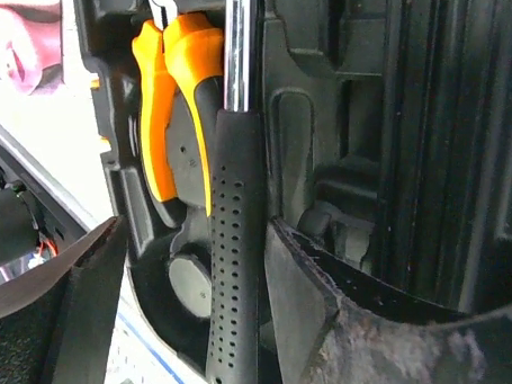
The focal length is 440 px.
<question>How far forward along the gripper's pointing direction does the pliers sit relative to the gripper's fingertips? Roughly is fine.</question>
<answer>5 cm</answer>
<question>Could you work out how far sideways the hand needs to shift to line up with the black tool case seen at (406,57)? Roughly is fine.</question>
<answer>Right 5 cm</answer>
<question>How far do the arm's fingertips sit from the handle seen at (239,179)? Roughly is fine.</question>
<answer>2 cm</answer>
